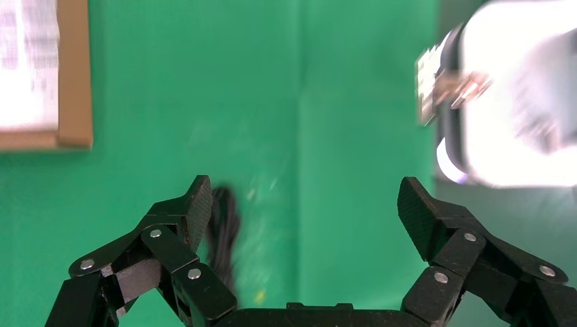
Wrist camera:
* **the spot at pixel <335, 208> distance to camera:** 32.3 cm
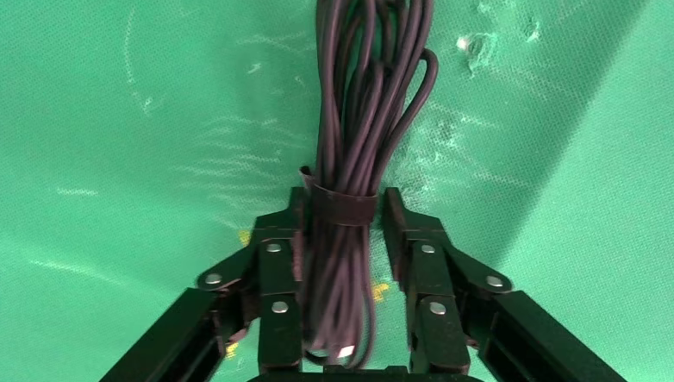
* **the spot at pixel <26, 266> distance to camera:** 18.1 cm
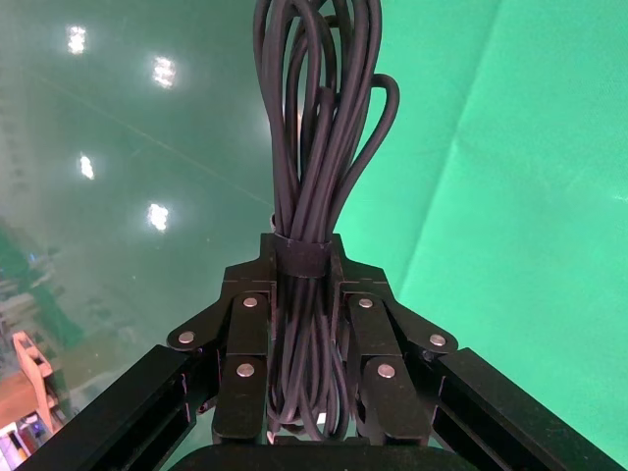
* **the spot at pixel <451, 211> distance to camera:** 40.2 cm
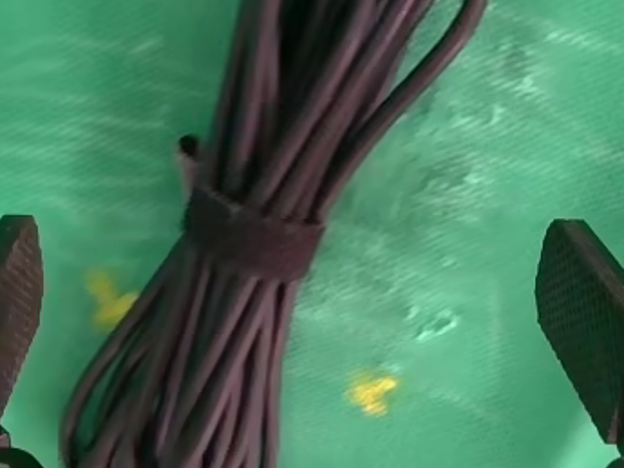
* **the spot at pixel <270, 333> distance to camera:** 16.2 cm
